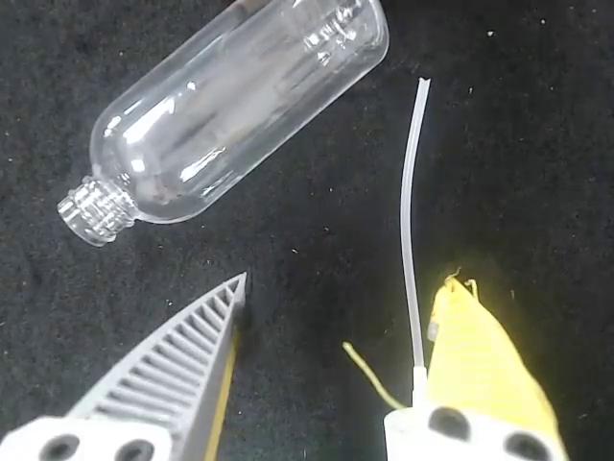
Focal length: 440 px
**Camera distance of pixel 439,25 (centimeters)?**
about 16.5 centimeters

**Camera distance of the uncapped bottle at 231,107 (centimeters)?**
about 13.0 centimeters

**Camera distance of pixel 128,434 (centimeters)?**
about 7.2 centimeters

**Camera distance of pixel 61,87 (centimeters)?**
about 16.7 centimeters

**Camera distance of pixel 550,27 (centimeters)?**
about 16.3 centimeters

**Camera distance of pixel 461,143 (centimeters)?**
about 15.9 centimeters

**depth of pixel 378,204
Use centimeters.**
about 15.7 centimeters

